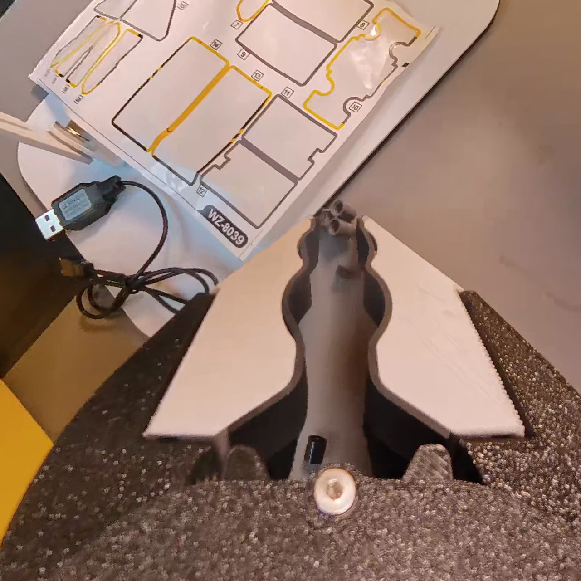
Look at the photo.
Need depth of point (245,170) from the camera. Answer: Roughly 15.5 centimeters from the viewpoint.
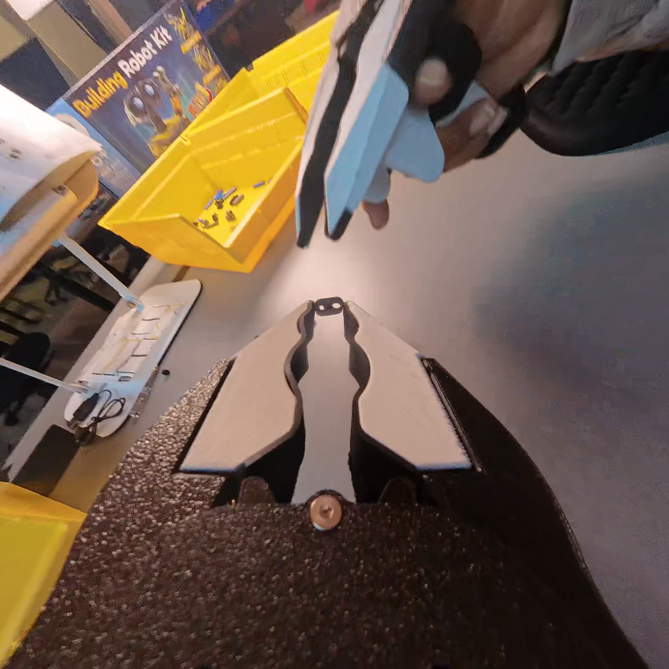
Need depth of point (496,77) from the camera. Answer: Roughly 16.7 centimeters from the viewpoint.
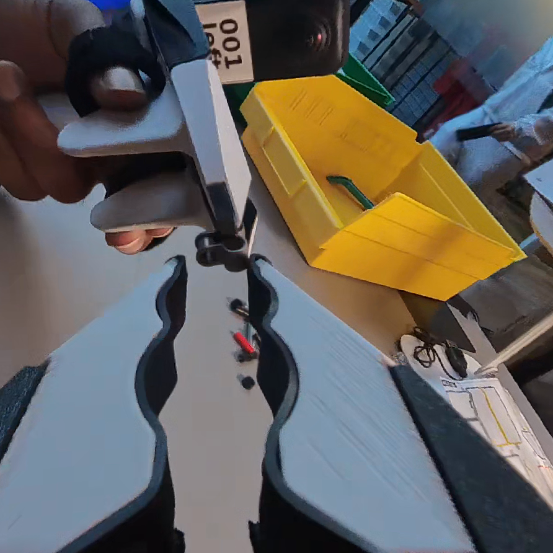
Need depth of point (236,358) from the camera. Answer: Roughly 30.7 centimeters from the viewpoint.
